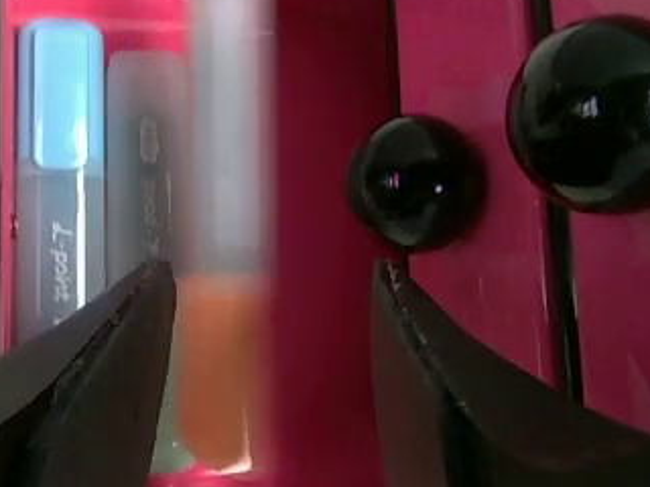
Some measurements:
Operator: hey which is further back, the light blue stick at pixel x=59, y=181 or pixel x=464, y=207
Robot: The light blue stick at pixel x=59, y=181 is more distant.
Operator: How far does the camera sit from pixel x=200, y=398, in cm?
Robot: I'd estimate 22.2cm.
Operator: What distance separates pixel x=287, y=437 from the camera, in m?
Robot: I'd say 0.240m.
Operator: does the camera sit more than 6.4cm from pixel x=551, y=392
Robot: Yes.
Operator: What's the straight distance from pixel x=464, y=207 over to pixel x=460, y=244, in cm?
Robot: The distance is about 1.2cm.
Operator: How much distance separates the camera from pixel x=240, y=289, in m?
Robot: I'd estimate 0.229m.
